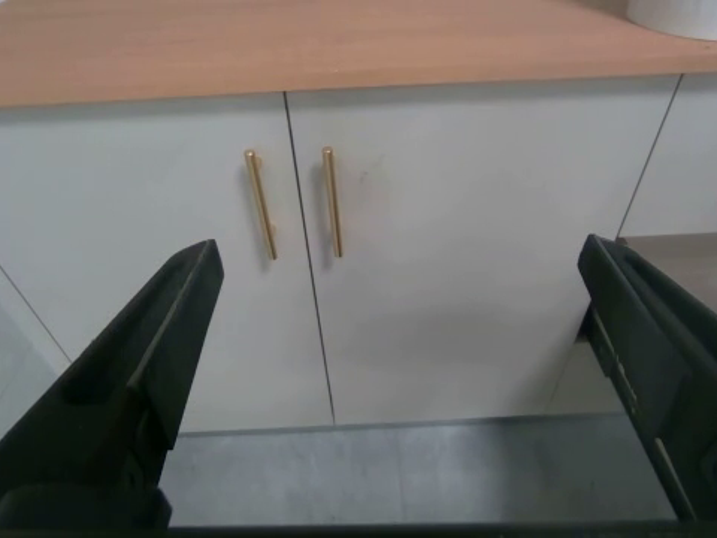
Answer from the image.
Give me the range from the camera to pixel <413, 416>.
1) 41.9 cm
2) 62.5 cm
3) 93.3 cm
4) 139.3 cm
3) 93.3 cm
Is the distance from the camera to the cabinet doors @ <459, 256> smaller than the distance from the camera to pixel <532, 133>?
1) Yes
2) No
2) No
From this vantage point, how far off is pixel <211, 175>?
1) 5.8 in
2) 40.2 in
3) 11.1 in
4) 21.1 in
4) 21.1 in
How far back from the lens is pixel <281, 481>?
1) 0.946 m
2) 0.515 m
1) 0.946 m
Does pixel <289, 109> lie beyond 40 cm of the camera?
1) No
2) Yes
2) Yes
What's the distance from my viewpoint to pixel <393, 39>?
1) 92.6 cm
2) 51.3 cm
2) 51.3 cm
